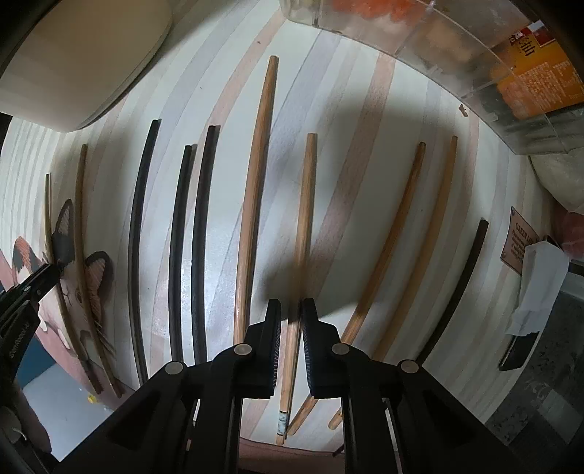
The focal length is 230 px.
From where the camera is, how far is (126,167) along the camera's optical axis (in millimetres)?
97

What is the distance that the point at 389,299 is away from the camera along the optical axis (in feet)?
0.345

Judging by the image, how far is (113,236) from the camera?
0.103m

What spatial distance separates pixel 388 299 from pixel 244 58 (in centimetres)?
15.1

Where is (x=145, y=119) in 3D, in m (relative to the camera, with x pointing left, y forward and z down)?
(0.084, 0.094, -0.074)

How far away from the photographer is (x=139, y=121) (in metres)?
0.094

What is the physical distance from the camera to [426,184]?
97mm

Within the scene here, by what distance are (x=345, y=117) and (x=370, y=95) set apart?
0.83 inches

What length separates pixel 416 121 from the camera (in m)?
0.092

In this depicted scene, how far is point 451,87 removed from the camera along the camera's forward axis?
82mm

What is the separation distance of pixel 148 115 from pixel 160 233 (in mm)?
71

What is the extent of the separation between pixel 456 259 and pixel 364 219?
0.062m

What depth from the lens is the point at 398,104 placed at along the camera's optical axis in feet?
0.297

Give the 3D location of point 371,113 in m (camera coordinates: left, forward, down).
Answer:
(-0.040, 0.092, -0.067)
